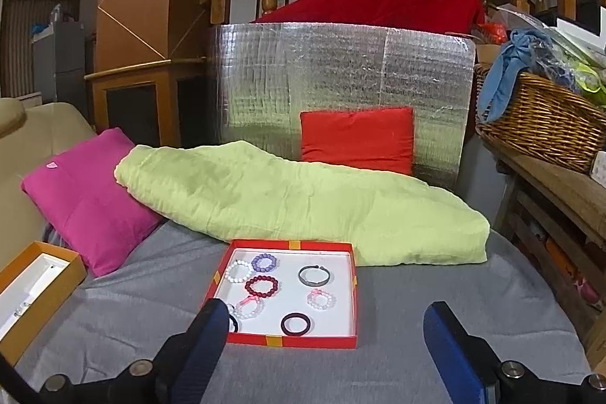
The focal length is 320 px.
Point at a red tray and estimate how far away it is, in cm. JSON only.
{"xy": [346, 335], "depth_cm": 50.1}
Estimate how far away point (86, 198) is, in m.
0.629
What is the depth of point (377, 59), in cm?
104.9
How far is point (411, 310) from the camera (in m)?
0.564
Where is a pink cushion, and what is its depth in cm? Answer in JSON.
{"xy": [92, 199], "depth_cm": 63.8}
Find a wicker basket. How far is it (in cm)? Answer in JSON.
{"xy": [545, 125], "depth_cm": 66.1}
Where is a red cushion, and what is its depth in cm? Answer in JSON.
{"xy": [358, 141], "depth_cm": 111.3}
